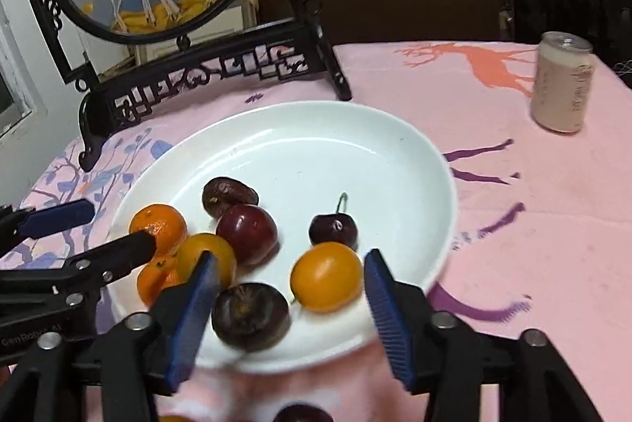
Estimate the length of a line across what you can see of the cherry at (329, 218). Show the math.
Physical size ≈ 2.5 cm
Edges: (314, 217), (354, 221)
Apparent size = √((354 − 314)² + (221 − 217)²) = 40 px
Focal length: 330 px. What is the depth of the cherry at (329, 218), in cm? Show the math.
Distance = focal length × physical size ÷ apparent size = 330 × 2.5 ÷ 40 = 20.6 cm
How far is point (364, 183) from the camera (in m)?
0.253
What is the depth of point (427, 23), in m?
0.903
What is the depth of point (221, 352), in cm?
15.2
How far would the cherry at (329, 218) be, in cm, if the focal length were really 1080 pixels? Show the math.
Distance = focal length × physical size ÷ apparent size = 1080 × 2.5 ÷ 40 = 67.5 cm
